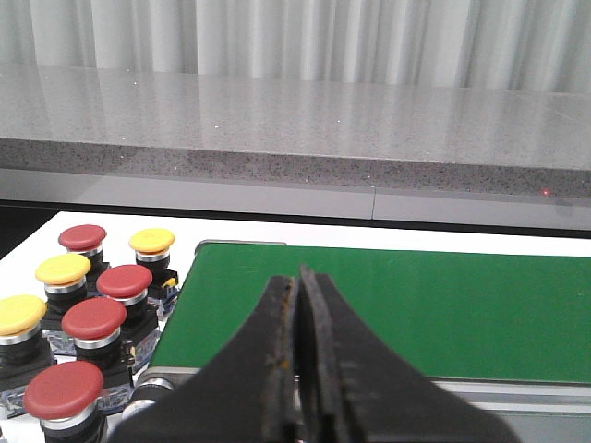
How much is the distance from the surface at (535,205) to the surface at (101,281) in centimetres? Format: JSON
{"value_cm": 51.1}
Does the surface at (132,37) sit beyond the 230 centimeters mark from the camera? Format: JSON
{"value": false}
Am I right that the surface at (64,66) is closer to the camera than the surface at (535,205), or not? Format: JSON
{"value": false}
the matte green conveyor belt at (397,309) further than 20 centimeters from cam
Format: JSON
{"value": true}
